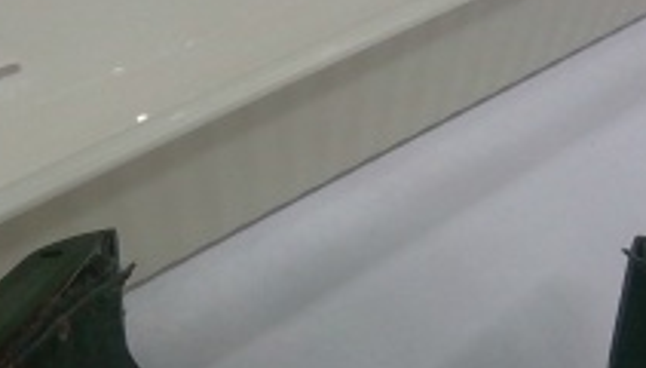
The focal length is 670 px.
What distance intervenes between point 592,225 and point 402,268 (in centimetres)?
4.3

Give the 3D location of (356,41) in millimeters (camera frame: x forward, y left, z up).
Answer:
(113, -5, 23)

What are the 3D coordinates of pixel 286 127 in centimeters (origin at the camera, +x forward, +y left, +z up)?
(12.0, 0.7, 1.0)

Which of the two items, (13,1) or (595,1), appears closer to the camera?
(595,1)

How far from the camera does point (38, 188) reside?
9.2 centimetres

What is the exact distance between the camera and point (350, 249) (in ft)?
0.447

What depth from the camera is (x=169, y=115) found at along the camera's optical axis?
101mm

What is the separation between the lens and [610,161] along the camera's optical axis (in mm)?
155

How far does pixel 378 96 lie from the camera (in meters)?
0.133

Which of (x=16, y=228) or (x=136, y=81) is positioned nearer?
(x=16, y=228)

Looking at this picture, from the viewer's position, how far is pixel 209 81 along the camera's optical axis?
0.166 m

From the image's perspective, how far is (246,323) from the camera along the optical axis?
125mm

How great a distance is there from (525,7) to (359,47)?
4.9 centimetres

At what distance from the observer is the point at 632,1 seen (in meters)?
0.175

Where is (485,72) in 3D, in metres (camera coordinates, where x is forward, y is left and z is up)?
(0.153, -0.036, 0.025)

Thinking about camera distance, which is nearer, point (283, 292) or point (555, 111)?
point (283, 292)

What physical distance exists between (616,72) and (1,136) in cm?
15.1

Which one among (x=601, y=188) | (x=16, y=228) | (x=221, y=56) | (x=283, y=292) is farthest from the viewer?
(x=221, y=56)

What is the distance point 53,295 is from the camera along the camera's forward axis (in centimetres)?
7.4

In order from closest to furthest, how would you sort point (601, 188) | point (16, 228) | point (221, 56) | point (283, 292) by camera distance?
point (16, 228), point (283, 292), point (601, 188), point (221, 56)

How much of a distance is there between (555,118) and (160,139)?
0.102 metres

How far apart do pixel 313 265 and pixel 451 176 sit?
39 mm

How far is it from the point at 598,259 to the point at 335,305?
56 mm
